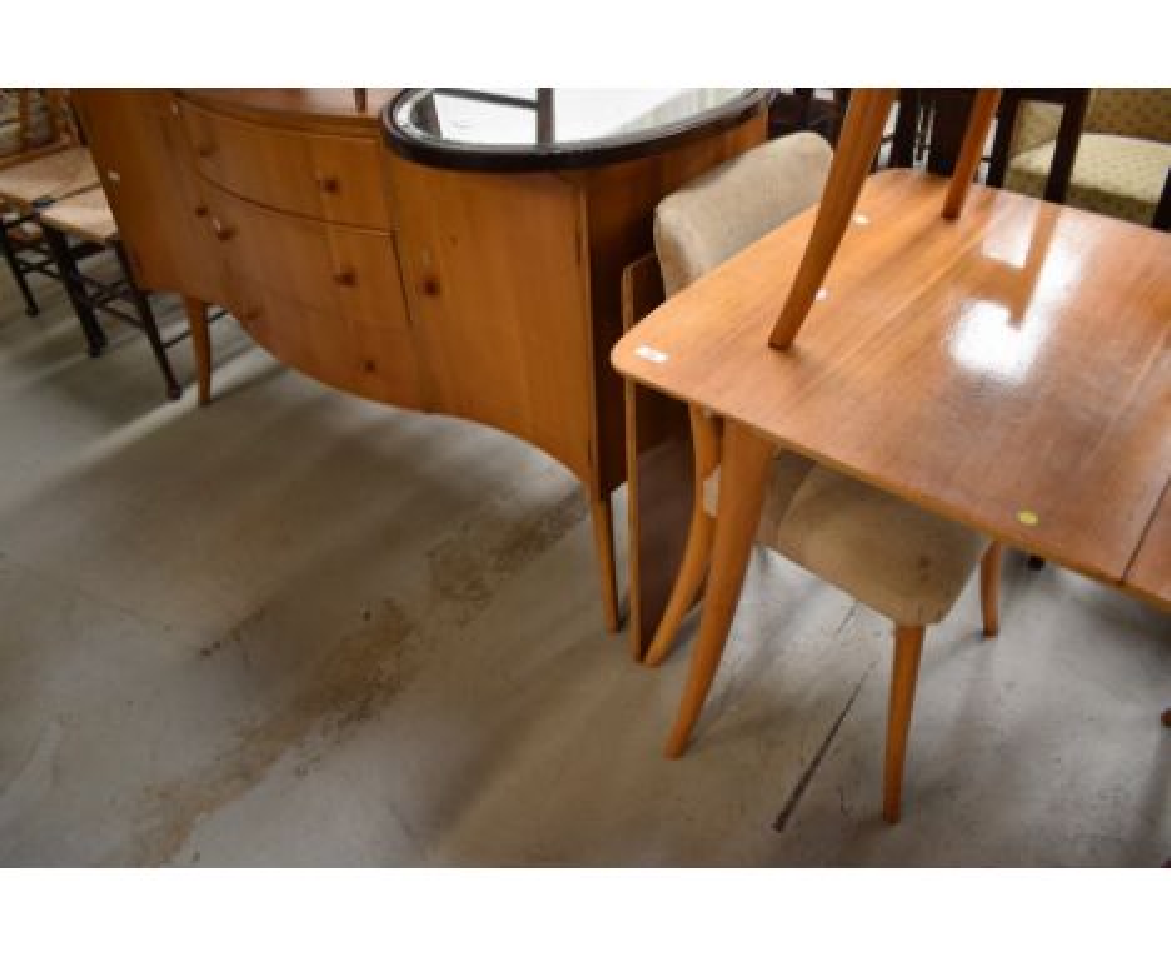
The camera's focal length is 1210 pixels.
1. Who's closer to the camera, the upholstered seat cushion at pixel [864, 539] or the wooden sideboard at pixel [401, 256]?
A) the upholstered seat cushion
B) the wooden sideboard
A
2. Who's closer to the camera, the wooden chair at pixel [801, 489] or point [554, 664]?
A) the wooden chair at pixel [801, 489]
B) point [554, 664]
A
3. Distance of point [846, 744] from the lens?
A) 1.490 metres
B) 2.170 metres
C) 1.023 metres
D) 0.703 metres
B
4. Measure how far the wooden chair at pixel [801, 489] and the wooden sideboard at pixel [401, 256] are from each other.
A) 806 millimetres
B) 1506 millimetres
A
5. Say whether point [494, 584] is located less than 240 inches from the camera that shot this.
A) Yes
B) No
A
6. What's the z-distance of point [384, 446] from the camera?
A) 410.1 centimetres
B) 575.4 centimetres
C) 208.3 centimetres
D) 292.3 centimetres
D
